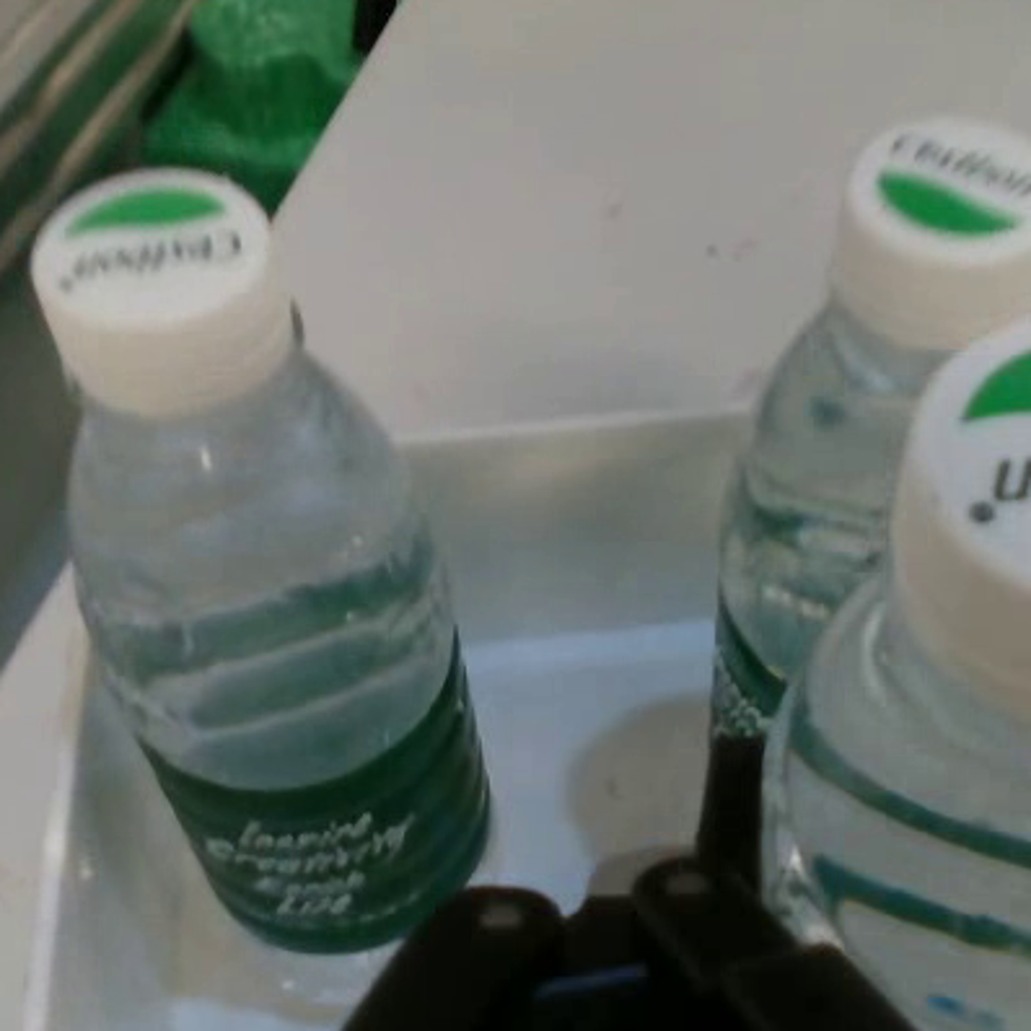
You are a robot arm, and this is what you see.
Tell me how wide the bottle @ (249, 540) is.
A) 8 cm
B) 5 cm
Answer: B
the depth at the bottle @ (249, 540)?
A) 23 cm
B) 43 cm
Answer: A
